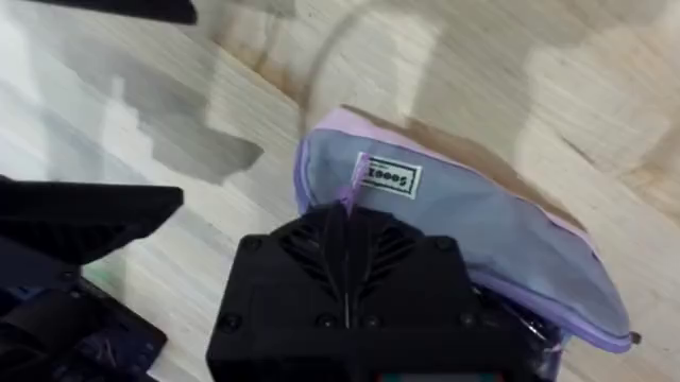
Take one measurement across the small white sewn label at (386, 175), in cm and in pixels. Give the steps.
Real size: about 1.8 cm
Edges: (383, 188), (390, 160)
Size in the image = sqrt((390 - 383)^2 + (188 - 160)^2) = 29 px
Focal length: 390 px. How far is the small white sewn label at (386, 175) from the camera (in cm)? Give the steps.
Depth = focal length * real size / size in the image = 390 * 1.8 / 29 = 24.2 cm
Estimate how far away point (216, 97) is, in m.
0.30
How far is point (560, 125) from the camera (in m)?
0.26
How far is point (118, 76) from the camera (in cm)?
30.6
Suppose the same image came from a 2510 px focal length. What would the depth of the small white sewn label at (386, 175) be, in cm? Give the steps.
Depth = focal length * real size / size in the image = 2510 * 1.8 / 29 = 155.8 cm
